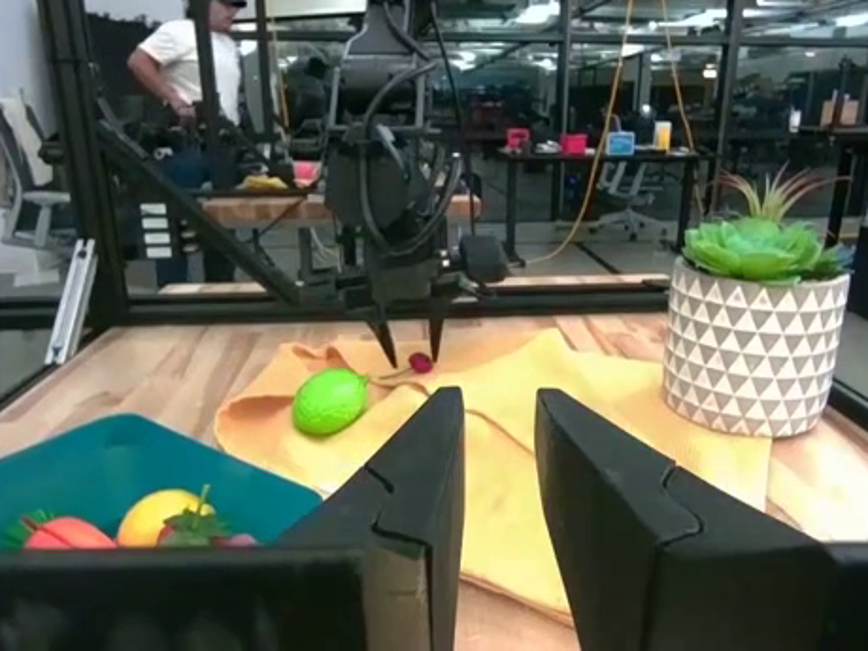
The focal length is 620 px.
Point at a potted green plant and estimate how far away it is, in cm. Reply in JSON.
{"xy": [757, 299], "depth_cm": 44.2}
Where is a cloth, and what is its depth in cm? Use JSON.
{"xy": [506, 367], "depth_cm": 57.4}
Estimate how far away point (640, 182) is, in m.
4.89
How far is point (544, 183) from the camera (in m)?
4.71
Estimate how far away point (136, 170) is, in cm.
69.9
